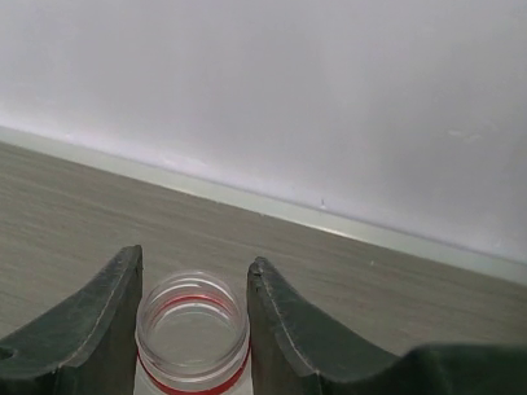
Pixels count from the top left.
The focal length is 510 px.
**Question:** State the lateral offset of the bottle at (197, 302) with respect to the gripper tips. Use centimetres. Answer in a sentence.
**Answer:** Measured left/right from the fingertips, the bottle at (197, 302) sits 0.1 cm right.

**Question:** Please report the distance between the lens and the bottle at (197, 302). Use centimetres. Answer in a sentence.
**Answer:** Measured from the camera, the bottle at (197, 302) is 13.7 cm away.

